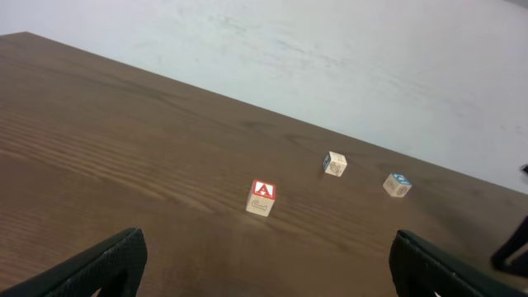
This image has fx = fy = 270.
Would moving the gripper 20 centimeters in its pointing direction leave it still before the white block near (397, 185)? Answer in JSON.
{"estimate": true}
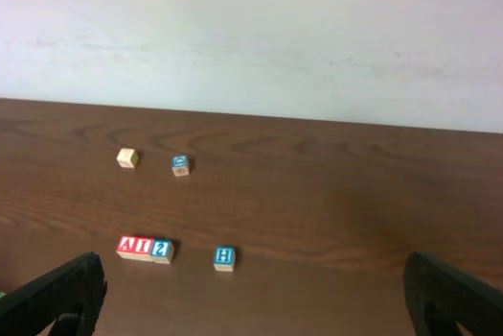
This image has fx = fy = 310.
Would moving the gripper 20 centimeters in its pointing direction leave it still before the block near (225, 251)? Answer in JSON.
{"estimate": true}
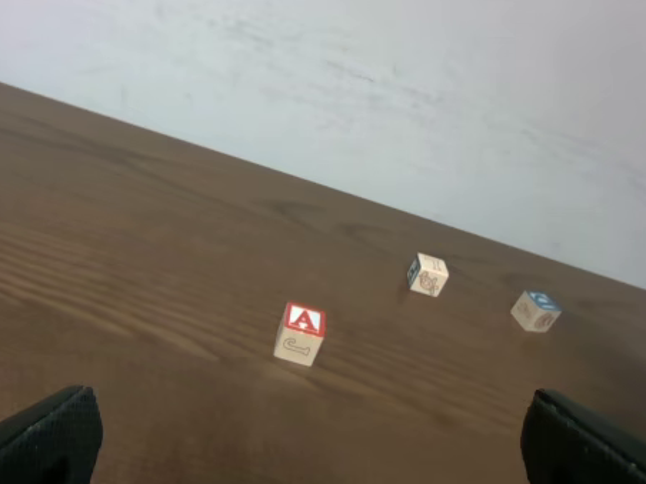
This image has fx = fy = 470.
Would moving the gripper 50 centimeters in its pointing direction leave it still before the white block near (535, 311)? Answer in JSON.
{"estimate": false}
